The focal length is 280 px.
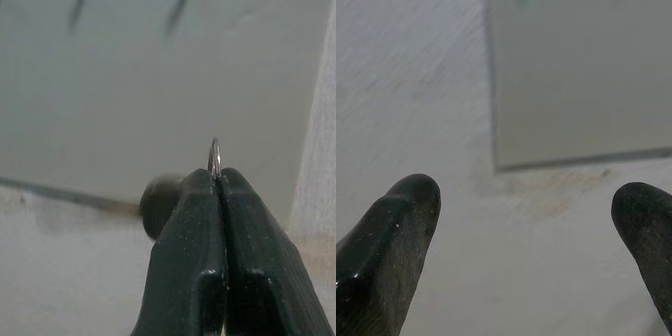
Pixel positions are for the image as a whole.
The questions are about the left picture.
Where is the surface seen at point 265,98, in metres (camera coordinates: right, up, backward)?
(0.047, 0.033, -0.133)

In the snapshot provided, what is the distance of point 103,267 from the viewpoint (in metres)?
0.199

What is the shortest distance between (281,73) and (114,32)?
0.276 feet

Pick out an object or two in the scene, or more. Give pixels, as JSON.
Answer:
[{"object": "thin metal key ring", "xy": [215, 156]}]

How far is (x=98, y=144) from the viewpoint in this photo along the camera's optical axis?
6.52 inches

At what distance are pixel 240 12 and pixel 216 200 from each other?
9.5cm

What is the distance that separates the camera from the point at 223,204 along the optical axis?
2.92 inches

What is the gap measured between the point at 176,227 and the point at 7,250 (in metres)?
0.205

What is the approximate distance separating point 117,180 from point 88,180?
21 millimetres

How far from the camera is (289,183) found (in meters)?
0.143

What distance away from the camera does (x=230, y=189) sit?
7.7 cm

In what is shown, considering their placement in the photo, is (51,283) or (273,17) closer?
(273,17)

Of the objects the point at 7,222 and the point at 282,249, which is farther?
the point at 7,222

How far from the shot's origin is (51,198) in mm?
193

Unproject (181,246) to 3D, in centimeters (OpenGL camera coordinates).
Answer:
(0.3, -1.7, -6.1)

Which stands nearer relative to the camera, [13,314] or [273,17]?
[273,17]

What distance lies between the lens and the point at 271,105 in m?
0.133

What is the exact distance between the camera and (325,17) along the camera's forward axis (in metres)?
0.118
